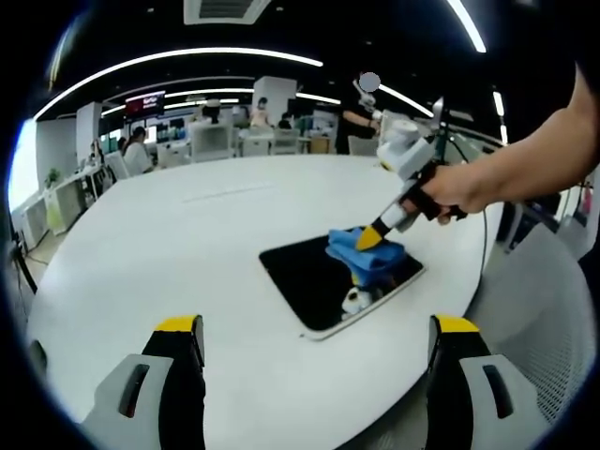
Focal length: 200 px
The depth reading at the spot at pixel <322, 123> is 181.3 in.
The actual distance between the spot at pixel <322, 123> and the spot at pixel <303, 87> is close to 48.6 in.
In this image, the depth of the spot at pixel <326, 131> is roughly 180.3 in.
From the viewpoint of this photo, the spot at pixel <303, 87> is 173.9 in away.
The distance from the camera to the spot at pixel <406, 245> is 14.3 in.
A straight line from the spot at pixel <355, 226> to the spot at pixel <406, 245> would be 4.5 in long.
